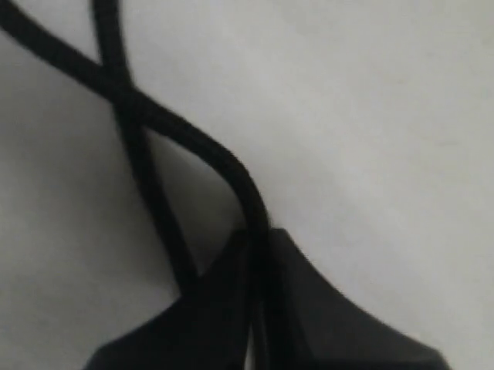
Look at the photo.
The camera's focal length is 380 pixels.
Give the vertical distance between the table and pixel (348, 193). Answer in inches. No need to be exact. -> 0 in.
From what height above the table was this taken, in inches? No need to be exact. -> 5 in.
